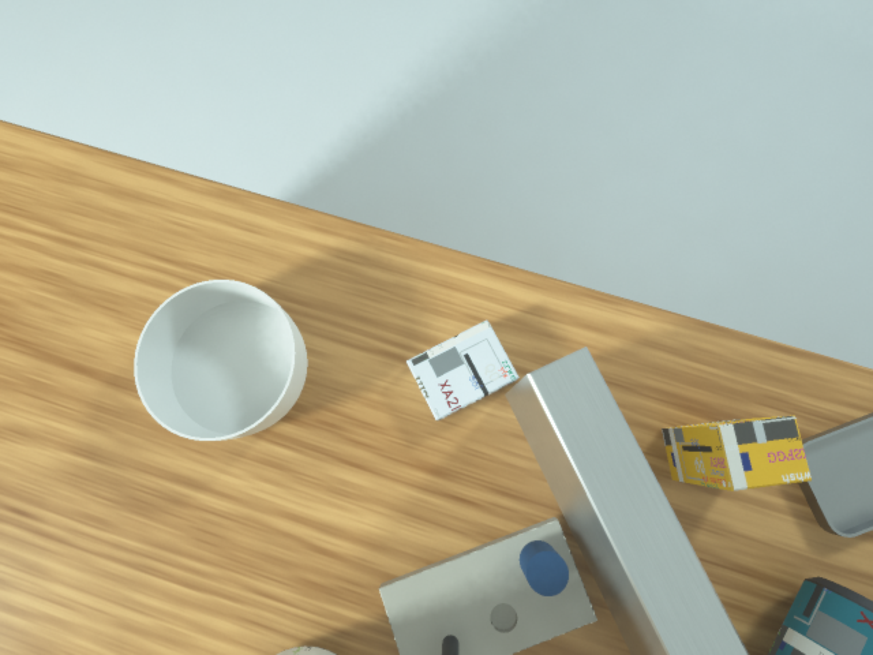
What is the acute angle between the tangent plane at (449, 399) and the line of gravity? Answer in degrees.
Approximately 90°
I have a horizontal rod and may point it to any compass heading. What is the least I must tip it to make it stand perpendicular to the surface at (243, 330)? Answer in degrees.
Approximately 90°
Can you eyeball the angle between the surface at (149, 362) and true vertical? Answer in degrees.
Approximately 2°
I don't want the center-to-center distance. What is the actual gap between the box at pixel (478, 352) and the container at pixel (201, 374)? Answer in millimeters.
Approximately 56 mm
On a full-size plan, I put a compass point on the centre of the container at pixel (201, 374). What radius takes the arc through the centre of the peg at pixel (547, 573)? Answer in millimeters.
Approximately 195 mm
